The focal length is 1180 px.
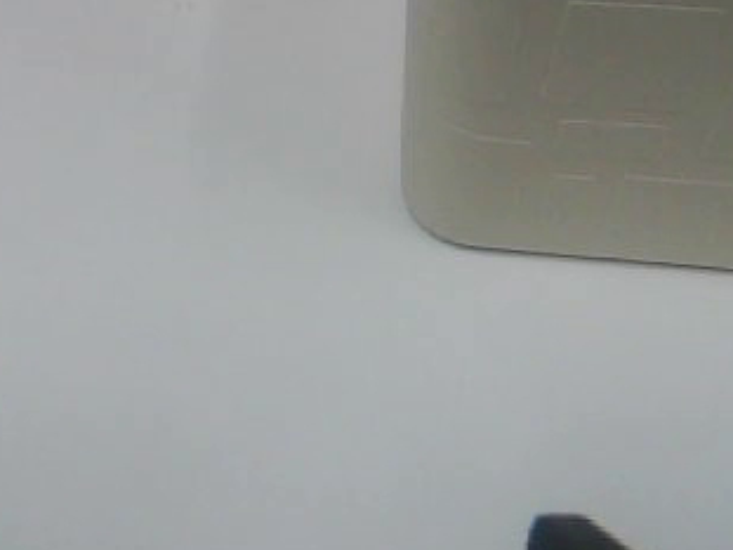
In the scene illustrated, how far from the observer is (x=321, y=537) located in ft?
1.267

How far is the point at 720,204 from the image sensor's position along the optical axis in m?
0.442

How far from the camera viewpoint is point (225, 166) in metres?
0.493

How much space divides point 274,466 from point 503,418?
8.3 centimetres

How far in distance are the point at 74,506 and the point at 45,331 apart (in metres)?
0.075

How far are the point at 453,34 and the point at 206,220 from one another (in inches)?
5.39

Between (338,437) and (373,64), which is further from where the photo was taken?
(373,64)

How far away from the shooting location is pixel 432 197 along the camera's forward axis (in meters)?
0.456

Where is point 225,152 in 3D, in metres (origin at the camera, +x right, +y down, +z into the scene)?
(-0.060, -0.052, 0.498)

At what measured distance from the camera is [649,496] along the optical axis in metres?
0.409

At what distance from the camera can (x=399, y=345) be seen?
440mm

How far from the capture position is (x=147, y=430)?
405 millimetres

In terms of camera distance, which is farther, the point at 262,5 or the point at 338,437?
the point at 262,5

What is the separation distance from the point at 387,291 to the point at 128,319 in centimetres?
10.0

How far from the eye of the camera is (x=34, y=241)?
1.496 feet

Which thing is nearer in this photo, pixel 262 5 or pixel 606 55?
pixel 606 55

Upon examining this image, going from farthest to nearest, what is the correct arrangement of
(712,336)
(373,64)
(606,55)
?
1. (373,64)
2. (712,336)
3. (606,55)

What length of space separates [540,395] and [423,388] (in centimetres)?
4.2

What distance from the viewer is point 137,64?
53.0 cm

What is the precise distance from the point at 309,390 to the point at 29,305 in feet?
0.367

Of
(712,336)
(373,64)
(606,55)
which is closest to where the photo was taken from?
(606,55)

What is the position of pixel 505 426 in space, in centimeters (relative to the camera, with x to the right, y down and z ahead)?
(4.8, 5.3, 42.1)

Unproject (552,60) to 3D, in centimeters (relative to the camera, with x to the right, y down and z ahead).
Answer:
(5.9, -6.8, 38.9)
